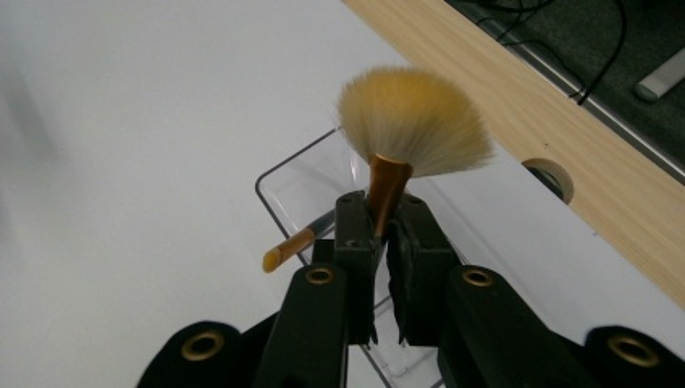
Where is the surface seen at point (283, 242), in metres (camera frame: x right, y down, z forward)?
(-0.024, 0.020, 0.146)

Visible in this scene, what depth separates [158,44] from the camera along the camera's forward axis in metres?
0.37

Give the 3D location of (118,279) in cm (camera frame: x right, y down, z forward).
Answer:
(-17.6, 6.7, 27.5)

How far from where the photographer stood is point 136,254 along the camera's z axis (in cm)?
28.1

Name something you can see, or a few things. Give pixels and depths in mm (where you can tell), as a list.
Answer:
- clear box (300,183)
- fluffy tan bristles (412,117): 82 mm

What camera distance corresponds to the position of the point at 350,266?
78mm

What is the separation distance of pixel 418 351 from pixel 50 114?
402 millimetres

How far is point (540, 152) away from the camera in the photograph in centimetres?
30.6

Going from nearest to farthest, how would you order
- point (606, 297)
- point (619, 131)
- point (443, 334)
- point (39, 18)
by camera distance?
point (443, 334) < point (606, 297) < point (39, 18) < point (619, 131)

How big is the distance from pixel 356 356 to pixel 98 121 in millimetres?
319

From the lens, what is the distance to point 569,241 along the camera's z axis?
0.834ft

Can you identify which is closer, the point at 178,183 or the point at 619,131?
the point at 178,183

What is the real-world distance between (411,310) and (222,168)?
0.26 meters

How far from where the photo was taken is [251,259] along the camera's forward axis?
27.0 centimetres

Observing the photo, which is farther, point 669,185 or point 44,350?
point 669,185

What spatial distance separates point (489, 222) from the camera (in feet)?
0.87

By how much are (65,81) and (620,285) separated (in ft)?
1.72

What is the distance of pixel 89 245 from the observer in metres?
0.29
